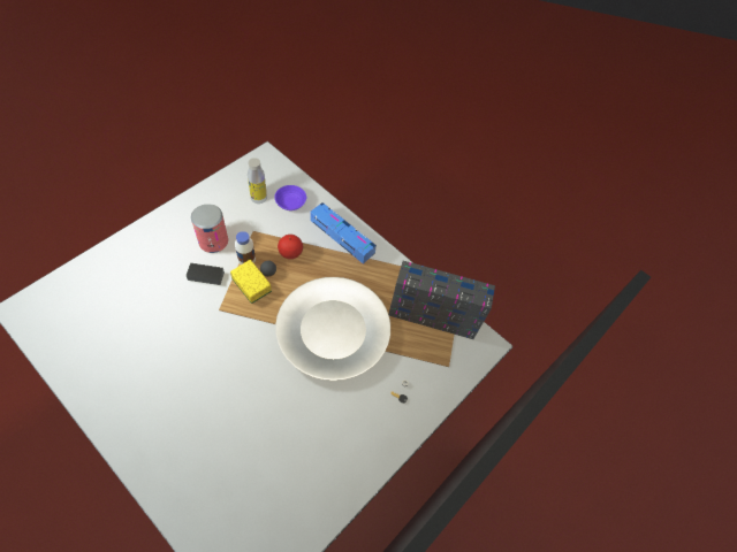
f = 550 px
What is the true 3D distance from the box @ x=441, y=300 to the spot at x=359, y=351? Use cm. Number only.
22
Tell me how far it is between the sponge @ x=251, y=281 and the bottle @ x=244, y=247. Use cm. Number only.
8
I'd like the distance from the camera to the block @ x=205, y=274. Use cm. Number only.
131
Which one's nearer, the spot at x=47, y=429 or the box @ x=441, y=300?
box @ x=441, y=300
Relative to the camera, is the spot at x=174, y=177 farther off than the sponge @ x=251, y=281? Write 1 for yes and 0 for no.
1
